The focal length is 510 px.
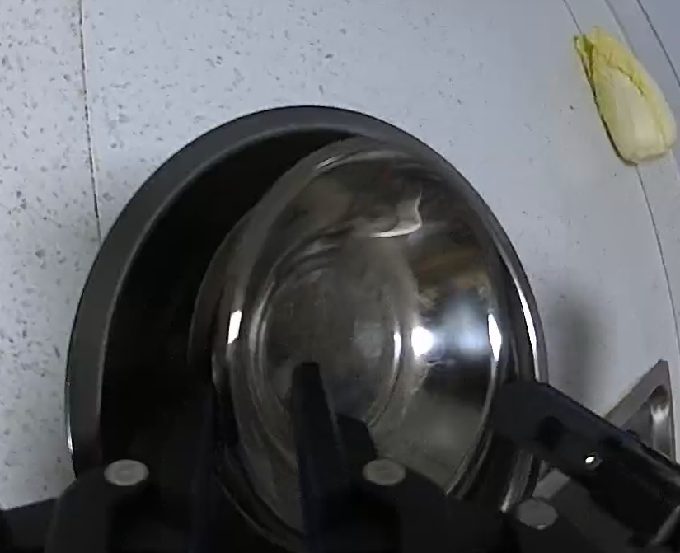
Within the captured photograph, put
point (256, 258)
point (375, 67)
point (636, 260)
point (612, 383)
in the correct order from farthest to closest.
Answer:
1. point (636, 260)
2. point (612, 383)
3. point (375, 67)
4. point (256, 258)

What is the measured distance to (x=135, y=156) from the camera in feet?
0.549

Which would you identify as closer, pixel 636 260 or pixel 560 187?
pixel 560 187

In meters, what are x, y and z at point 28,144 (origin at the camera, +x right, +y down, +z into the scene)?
(-0.105, -0.044, 0.144)

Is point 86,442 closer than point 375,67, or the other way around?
point 86,442

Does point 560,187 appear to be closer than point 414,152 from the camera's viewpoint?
No

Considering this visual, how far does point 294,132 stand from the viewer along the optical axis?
0.147m

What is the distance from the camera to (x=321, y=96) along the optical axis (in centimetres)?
22.6

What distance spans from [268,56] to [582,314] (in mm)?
268

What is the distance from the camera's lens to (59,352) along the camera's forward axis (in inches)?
5.45

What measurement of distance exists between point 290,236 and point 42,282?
0.080 meters

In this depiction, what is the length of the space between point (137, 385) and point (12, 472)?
0.061 metres

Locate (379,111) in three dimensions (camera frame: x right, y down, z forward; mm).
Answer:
(22, -83, 247)

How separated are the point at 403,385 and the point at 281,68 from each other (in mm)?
147

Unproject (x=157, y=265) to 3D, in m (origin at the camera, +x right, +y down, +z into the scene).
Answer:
(-0.044, -0.002, 0.116)

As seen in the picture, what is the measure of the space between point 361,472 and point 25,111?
0.517 ft

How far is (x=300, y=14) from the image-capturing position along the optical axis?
233 millimetres

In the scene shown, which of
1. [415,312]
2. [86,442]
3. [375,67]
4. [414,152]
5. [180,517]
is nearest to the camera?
[180,517]

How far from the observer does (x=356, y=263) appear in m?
0.165

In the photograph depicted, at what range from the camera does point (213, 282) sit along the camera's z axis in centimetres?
12.4

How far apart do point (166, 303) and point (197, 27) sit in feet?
0.458

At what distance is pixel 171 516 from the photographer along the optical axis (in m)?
0.070

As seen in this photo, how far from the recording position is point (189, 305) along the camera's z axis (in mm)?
124
